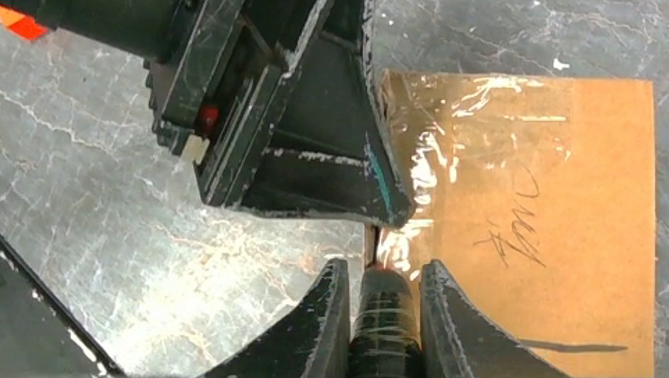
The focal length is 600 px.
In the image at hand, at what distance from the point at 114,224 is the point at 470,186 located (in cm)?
27.2

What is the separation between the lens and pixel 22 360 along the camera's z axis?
0.41 meters

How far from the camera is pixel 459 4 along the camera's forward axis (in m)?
0.41

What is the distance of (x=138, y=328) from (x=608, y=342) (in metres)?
0.30

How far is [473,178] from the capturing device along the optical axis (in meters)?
0.24

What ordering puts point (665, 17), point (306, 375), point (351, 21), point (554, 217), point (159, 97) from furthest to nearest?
point (665, 17) → point (554, 217) → point (159, 97) → point (351, 21) → point (306, 375)

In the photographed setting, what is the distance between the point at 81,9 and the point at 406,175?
12.8 cm

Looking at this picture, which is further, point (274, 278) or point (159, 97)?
point (274, 278)

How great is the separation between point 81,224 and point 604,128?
34.0cm

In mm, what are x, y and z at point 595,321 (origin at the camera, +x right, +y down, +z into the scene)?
(102, 52, 223)

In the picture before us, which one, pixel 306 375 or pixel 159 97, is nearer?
pixel 306 375

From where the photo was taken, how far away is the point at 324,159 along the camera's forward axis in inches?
8.31

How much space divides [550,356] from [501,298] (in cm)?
2.9

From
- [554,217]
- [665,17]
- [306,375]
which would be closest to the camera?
[306,375]

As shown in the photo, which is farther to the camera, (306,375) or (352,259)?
(352,259)

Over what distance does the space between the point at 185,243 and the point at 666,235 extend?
1.043 feet

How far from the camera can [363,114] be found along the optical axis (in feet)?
0.68

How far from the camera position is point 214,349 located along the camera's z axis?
1.311ft

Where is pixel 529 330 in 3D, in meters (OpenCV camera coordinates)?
(0.076, 0.055, 0.227)

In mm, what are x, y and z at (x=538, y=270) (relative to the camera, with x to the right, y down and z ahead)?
(81, 32, 229)

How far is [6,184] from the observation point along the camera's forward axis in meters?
0.43

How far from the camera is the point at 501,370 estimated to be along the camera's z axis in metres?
0.08

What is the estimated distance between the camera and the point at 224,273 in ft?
1.33
